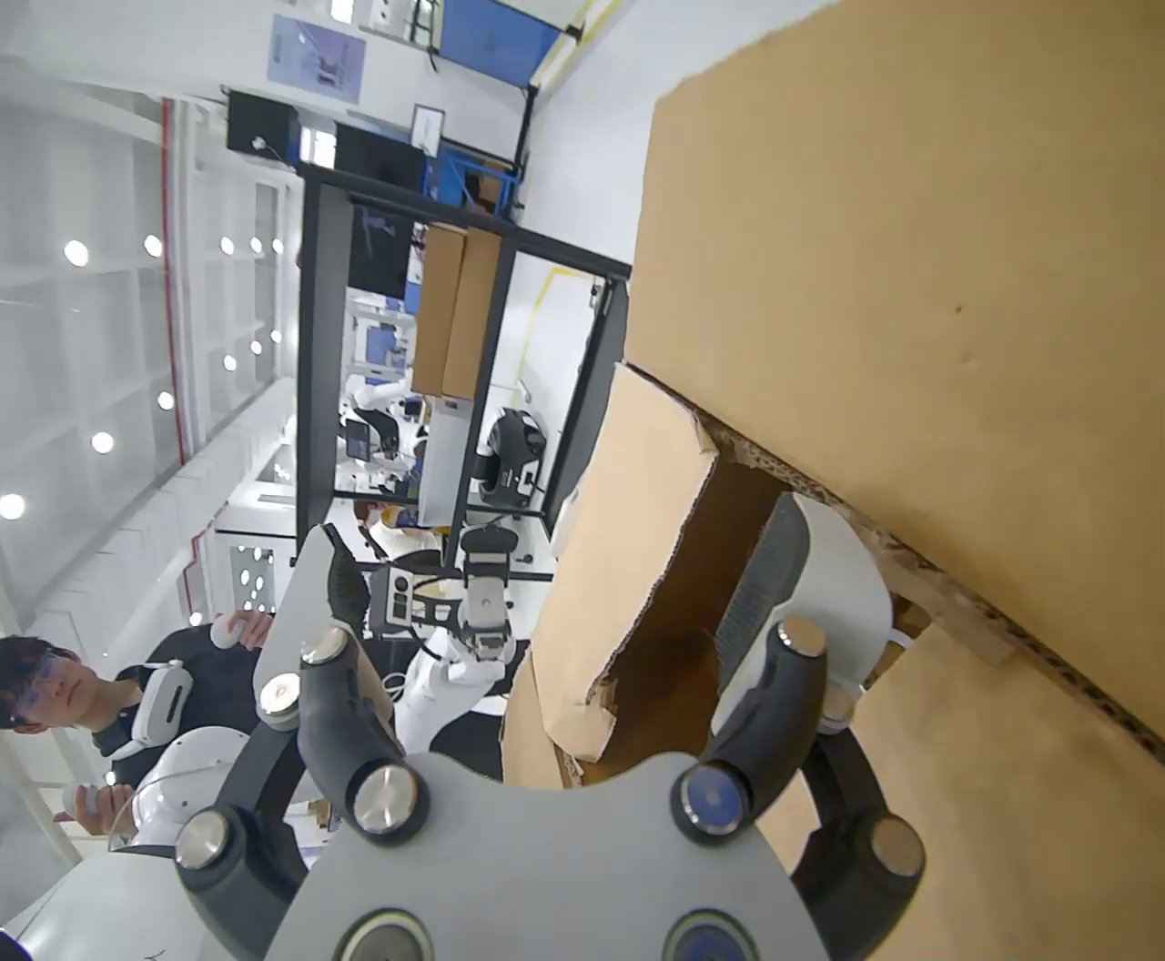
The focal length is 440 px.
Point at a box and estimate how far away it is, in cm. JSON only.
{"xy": [459, 258], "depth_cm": 76.6}
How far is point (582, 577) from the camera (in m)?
0.259
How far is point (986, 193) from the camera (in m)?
0.074
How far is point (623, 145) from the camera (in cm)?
210.5
